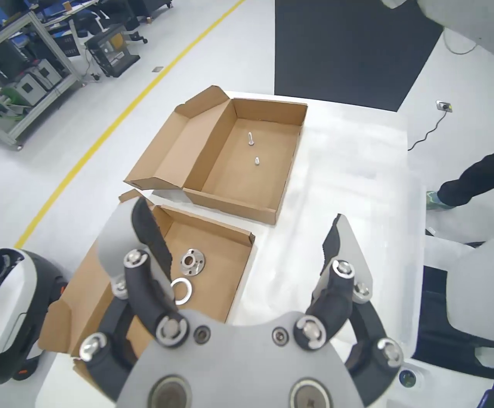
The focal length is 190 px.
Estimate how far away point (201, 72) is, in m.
2.04
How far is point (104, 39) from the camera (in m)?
2.05
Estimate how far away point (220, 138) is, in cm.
50.7
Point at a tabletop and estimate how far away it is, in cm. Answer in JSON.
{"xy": [347, 173], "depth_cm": 43.6}
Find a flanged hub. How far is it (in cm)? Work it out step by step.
Pixel: (191, 262)
Edge pixels: (183, 273), (201, 252)
Span in pixels = sqrt((201 - 183)**2 + (273 - 252)**2) = 28 px
Real span ~ 5.6 cm
Distance = focal length * real span / span in pixels = 190 * 5.6 / 28 = 38.0 cm
